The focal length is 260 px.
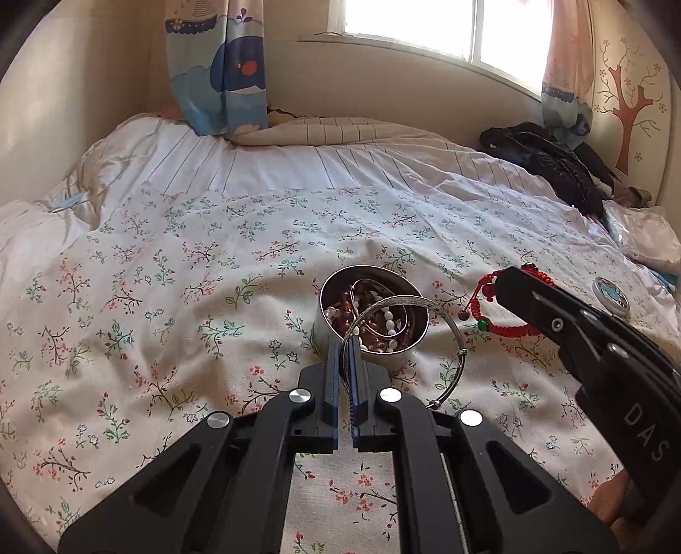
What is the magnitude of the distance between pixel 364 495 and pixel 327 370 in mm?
119

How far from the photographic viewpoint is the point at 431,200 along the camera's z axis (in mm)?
515

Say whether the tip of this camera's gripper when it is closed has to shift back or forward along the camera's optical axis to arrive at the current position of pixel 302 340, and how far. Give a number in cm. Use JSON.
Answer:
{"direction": "forward", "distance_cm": 10.1}

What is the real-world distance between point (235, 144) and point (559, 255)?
0.92 m

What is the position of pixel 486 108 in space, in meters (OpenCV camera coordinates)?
(0.671, -0.765, 0.864)

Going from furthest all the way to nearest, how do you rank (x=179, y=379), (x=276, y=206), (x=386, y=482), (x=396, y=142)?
(x=396, y=142) → (x=276, y=206) → (x=179, y=379) → (x=386, y=482)

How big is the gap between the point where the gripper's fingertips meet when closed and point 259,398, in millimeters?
90

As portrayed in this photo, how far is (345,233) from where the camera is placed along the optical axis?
0.37m

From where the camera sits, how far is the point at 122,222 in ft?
1.15

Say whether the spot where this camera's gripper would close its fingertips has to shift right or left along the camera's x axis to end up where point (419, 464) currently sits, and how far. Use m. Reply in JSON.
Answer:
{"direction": "right", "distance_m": 0.020}

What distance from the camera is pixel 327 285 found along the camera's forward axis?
0.23 metres

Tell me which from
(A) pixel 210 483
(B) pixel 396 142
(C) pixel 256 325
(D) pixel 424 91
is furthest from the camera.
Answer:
(D) pixel 424 91

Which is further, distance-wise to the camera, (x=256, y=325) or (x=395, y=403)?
(x=256, y=325)

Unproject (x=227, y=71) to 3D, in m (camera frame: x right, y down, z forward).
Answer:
(-0.355, -0.661, 0.594)

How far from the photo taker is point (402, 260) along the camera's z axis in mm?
303

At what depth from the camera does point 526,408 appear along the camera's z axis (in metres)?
0.17

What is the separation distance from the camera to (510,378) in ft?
0.66

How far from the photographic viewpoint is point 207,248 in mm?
333

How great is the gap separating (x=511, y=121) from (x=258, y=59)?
1134mm

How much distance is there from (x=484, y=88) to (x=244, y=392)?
1.34m

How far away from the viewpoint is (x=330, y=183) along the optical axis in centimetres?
54.2

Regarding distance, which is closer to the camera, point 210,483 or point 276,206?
point 210,483

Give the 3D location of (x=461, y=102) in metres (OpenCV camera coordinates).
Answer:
(0.533, -0.756, 0.855)

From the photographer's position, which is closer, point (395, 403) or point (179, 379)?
point (395, 403)

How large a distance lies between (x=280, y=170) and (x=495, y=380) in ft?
1.97

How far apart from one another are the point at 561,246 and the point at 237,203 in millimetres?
664

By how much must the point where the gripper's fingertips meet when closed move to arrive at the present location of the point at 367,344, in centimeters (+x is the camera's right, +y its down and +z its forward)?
(2.5, 2.3, 9.0)
